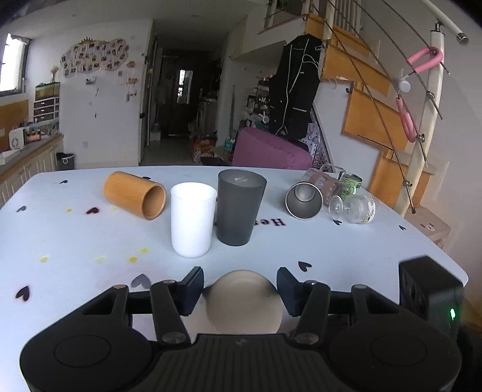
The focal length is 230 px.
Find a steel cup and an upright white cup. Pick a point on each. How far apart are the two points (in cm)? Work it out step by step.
Steel cup: at (304, 200), depth ~ 45.8 cm
Upright white cup: at (193, 219), depth ~ 27.6 cm
Offset in the image plane ~ 19.6 cm
Depth offset = 45.8 - 27.6 = 18.2 cm
Straight-line distance = sqrt(offset in the image plane**2 + depth offset**2) = sqrt(19.6**2 + 18.2**2) = 26.7 cm
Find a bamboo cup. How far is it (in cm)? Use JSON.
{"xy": [136, 194], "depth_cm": 33.9}
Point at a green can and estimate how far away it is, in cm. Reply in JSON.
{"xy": [350, 184], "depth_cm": 55.0}
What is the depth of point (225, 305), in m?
0.132
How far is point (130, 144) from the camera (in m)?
2.373
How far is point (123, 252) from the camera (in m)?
0.301
